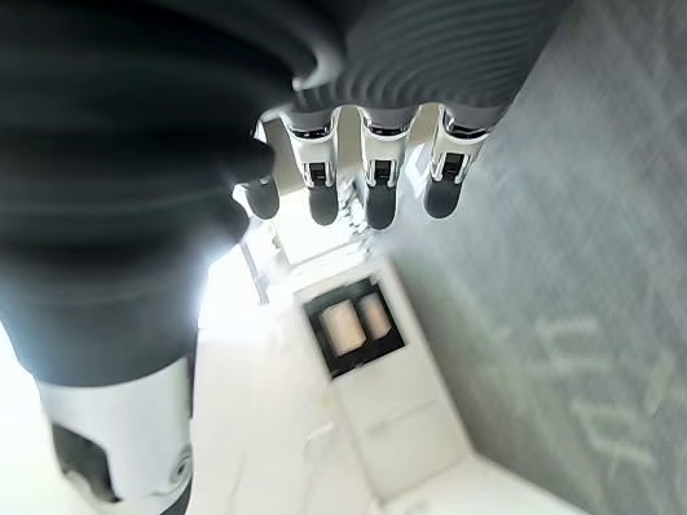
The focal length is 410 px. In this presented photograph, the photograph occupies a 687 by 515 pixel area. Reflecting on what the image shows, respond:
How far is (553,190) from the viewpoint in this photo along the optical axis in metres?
1.077

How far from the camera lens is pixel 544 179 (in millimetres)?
1095

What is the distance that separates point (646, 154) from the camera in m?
0.798

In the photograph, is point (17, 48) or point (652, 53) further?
point (652, 53)

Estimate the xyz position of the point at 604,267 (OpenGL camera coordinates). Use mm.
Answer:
(639, -25, -992)

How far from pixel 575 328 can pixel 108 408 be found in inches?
52.69

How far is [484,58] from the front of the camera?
0.241 ft

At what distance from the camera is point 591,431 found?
1258mm

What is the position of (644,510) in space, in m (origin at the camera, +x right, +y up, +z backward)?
(0.874, -0.733, -1.135)

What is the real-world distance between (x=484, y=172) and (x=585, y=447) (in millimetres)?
970

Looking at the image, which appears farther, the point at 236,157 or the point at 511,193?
the point at 511,193

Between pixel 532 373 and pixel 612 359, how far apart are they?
1.523ft

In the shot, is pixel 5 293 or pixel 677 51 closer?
pixel 5 293

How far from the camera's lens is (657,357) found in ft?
3.039

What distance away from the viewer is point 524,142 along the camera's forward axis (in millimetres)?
1120

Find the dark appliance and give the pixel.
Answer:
(353, 322)

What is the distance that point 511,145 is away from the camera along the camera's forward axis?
1181 mm

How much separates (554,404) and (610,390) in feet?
1.098
